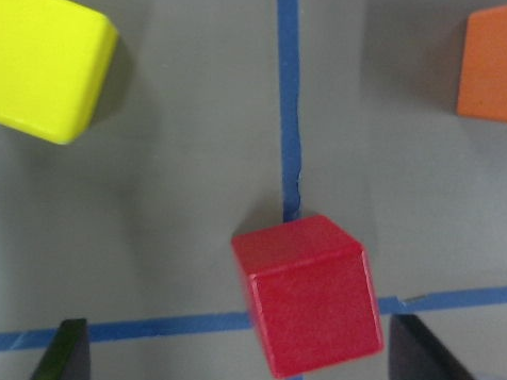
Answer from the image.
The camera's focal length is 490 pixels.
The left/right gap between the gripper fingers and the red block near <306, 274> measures 3.1 cm right.
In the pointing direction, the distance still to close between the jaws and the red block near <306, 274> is 3.6 cm.
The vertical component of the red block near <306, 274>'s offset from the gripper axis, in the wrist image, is 0.5 cm up.
